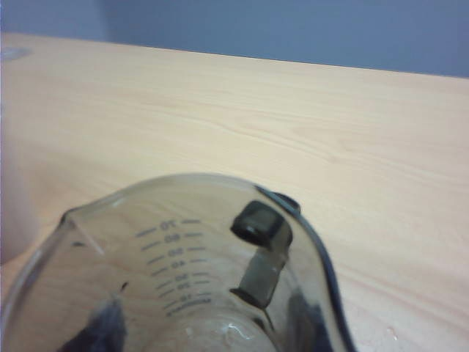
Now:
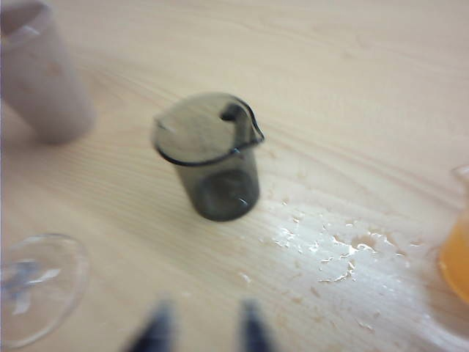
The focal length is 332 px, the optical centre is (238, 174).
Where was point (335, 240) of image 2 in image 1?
out of view
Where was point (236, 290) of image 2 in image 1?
out of view
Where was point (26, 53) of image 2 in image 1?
out of view
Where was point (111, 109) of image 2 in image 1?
[58, 222]
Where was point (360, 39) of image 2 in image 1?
[344, 142]
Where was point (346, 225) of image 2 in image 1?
out of view
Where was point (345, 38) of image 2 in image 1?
[329, 141]
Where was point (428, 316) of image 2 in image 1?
out of view
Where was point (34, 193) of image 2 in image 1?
out of view
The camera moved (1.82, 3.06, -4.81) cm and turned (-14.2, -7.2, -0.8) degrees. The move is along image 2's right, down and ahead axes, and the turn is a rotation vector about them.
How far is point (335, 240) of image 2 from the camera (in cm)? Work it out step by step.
Match in image 1: out of view, so can't triangulate
Depth ≈ 20.0 cm
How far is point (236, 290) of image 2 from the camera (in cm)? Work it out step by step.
Match in image 1: out of view, so can't triangulate
Depth ≈ 19.1 cm
